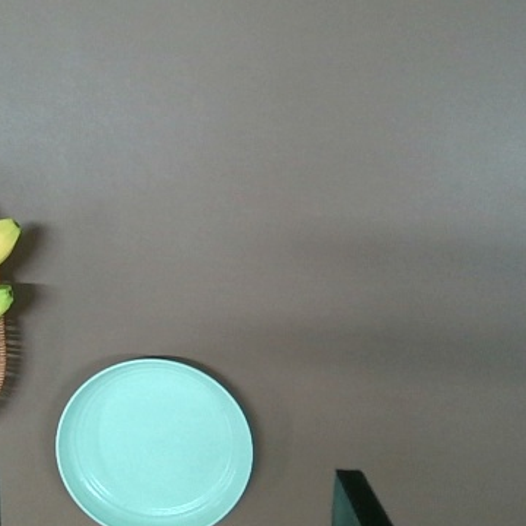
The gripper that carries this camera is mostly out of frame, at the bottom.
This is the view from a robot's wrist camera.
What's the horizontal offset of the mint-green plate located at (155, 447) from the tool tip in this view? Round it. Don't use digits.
Left: four centimetres
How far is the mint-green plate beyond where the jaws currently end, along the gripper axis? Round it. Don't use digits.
Forty-one centimetres
